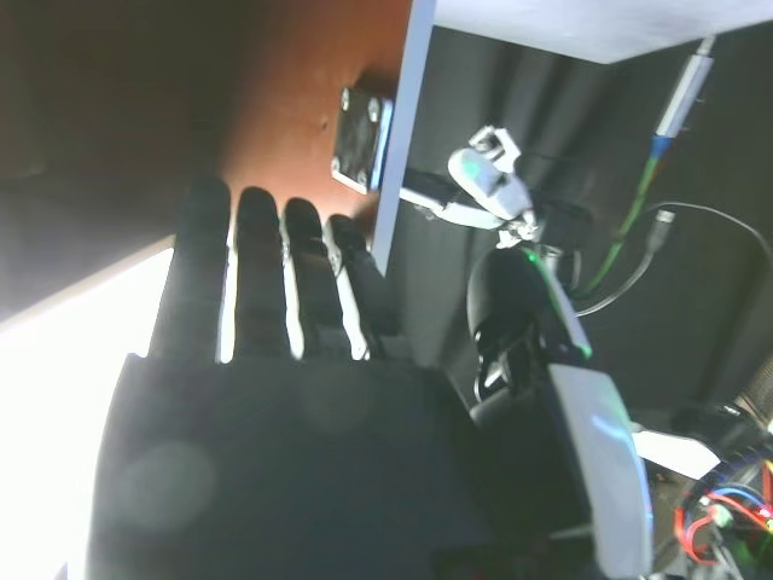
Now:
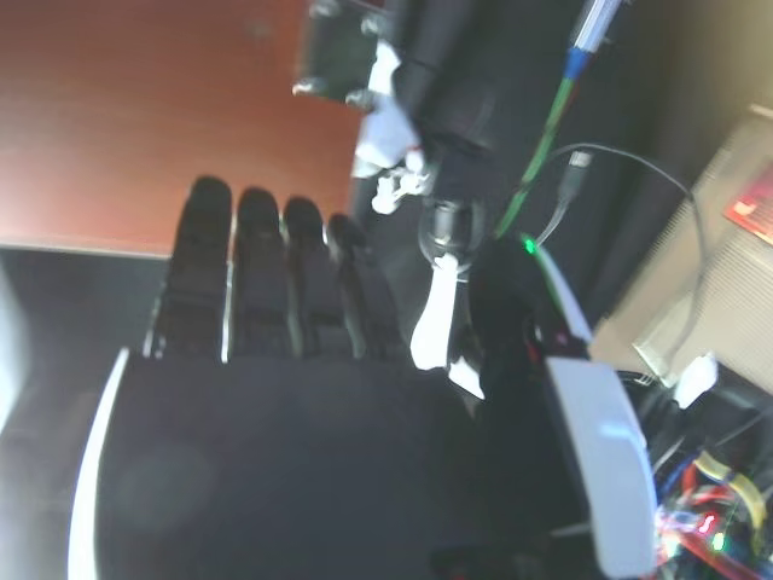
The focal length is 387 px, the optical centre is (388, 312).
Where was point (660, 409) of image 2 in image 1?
[746, 438]
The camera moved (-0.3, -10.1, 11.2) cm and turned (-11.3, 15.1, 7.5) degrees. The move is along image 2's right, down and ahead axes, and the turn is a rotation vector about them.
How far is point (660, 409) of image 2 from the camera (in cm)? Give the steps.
Same point in image 1: (746, 438)
Lens distortion: too large to triangulate
Depth ≈ 40.7 cm
